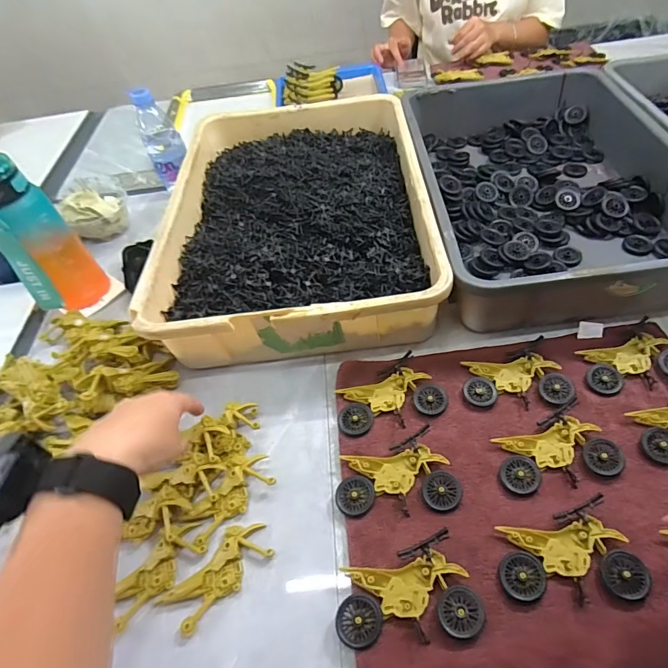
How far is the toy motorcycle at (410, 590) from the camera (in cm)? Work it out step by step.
Opposite edges: (335, 626), (468, 574)
Real size ≈ 12.2 cm
Size in pixels = √((468 − 335)² + (626 − 574)²) = 143 px
Focal length ≈ 420 px
Distance from the camera = focal length × real size / size in pixels = 420 × 12.2 / 143 = 35.8 cm
